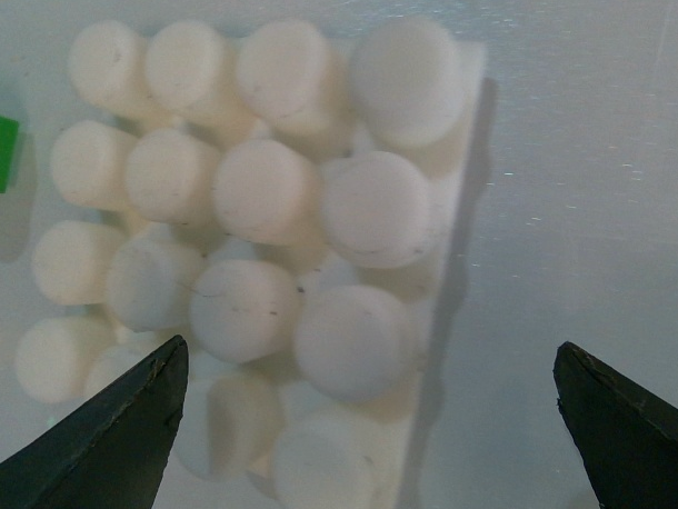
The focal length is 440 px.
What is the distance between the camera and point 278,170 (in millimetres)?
120

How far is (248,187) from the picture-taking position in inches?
4.79

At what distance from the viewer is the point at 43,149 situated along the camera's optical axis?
7.52 inches

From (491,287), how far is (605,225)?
0.033m

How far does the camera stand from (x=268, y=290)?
0.120 meters

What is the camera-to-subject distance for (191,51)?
0.447ft

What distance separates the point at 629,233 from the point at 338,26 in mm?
107

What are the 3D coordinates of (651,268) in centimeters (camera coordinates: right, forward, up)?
(7.8, 11.0, -0.3)

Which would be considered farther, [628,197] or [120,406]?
[628,197]

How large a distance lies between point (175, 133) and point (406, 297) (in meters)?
0.089

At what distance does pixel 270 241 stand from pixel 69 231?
79 mm

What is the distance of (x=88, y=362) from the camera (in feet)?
0.495

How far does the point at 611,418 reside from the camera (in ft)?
0.268

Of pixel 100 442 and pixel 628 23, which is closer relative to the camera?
pixel 100 442

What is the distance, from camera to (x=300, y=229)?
0.126m

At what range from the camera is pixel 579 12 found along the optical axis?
0.120 meters

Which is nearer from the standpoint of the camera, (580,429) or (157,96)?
(580,429)

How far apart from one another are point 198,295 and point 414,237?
0.202 feet

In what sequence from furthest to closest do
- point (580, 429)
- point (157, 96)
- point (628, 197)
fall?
point (157, 96), point (628, 197), point (580, 429)

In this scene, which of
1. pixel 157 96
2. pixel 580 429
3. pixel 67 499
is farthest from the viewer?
pixel 157 96

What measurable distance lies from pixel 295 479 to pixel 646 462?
7.4 centimetres

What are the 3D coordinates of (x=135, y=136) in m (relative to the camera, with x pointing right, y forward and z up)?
(-0.077, 0.165, 0.044)

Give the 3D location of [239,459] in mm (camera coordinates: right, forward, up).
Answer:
(-26, 117, -54)
